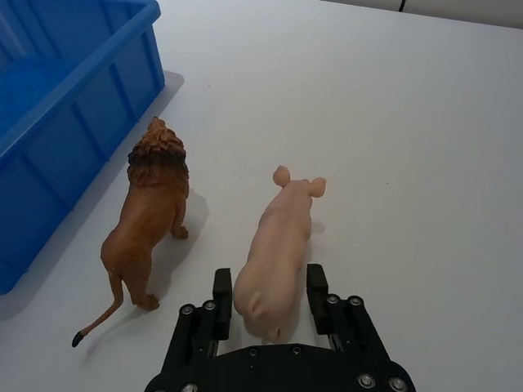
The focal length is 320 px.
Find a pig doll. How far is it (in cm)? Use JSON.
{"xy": [265, 286], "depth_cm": 15.1}
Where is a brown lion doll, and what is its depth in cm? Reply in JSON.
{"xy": [153, 210], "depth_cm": 16.6}
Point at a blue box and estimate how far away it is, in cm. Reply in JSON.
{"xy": [82, 75], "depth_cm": 19.7}
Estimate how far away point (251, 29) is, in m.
0.375
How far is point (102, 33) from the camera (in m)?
0.286
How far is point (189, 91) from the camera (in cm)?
30.4
